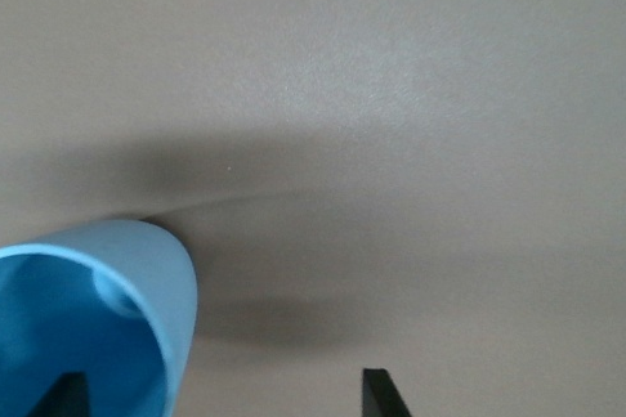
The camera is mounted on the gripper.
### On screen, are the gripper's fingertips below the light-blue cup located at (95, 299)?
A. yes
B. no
A.

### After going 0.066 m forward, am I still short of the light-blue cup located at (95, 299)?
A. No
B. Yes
B.

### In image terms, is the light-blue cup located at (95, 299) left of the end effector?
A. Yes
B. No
A.

